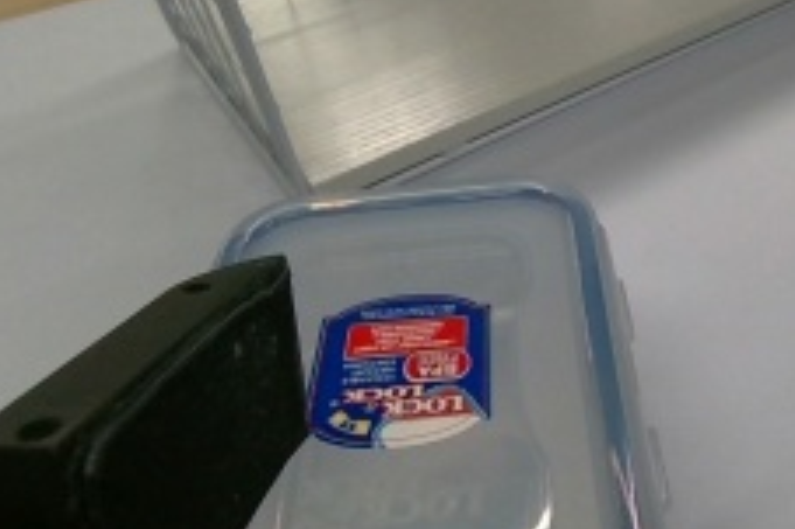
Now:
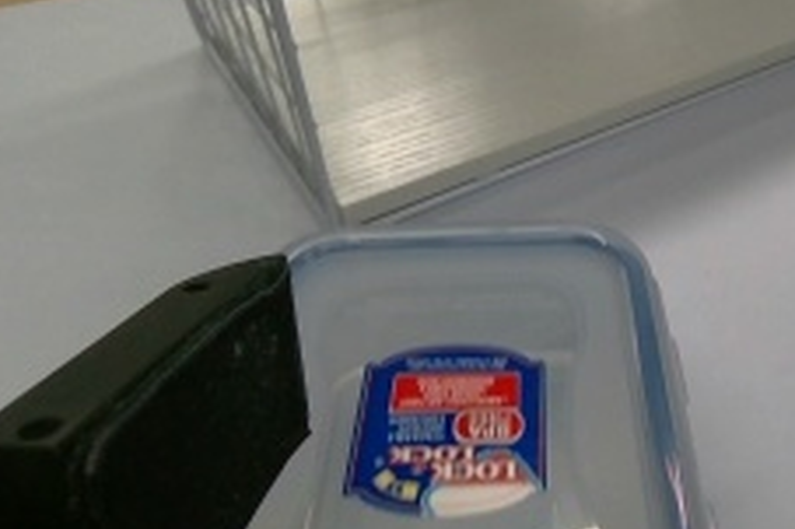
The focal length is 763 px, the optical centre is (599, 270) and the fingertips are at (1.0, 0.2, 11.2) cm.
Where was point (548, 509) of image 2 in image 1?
[491, 436]
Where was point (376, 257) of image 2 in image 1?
[334, 222]
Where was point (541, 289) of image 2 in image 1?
[490, 239]
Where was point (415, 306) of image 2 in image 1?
[369, 263]
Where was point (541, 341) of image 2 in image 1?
[488, 287]
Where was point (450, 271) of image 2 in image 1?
[403, 229]
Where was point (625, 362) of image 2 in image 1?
[569, 303]
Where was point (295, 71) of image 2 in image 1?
[257, 64]
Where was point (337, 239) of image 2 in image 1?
[298, 208]
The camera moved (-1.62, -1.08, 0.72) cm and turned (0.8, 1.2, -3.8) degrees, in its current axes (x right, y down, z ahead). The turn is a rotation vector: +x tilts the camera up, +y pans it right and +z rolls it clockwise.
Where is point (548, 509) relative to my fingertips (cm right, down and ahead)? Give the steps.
In image 1: (491, 436)
Lens distortion: small
With the camera's turn undone = (491, 436) rotated by (-0.8, -1.2, 3.8) degrees = (463, 440)
Disparity in x = 463 - 548 = -85 px
Pixels from centre = 463 - 599 = -136 px
Depth = (focal length · move right - pixels from centre · move ahead) / disparity = (763 · (-1.62) - (-136) · 0.72) / (-85) = (-1236.06 - (-97.92)) / (-85) = -1138.14 / (-85) = 13.4 cm
Right of the camera = (x - centre x) · depth / focal length = (548 - 599) · 13.4 / 763 = -0.9 cm
Down from the camera = (y - centre y) · depth / focal length = (509 - 270) · 13.4 / 763 = 4.2 cm
Offset = (right, down, depth) - fingertips = (-0.9, 4.2, 13.4) - (1.0, 0.2, 11.2) = (-1.9, 4.0, 2.2) cm
Between the fingers? no
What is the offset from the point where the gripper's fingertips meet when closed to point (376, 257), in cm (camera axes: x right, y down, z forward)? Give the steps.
In image 1: (334, 222)
Lens distortion: small
With the camera's turn undone = (334, 222) rotated by (-0.8, -1.2, 3.8) degrees = (320, 214)
Disparity in x = 320 - 376 = -56 px
Pixels from centre = 320 - 599 = -279 px
Depth = (focal length · move right - pixels from centre · move ahead) / disparity = (763 · (-1.62) - (-279) · 0.72) / (-56) = (-1236.06 - (-200.88)) / (-56) = -1035.18 / (-56) = 18.5 cm
Right of the camera = (x - centre x) · depth / focal length = (376 - 599) · 18.5 / 763 = -5.4 cm
Down from the camera = (y - centre y) · depth / focal length = (257 - 270) · 18.5 / 763 = -0.3 cm
Offset = (right, down, depth) - fingertips = (-5.4, -0.3, 18.5) - (1.0, 0.2, 11.2) = (-6.4, -0.5, 7.3) cm
Between the fingers? no
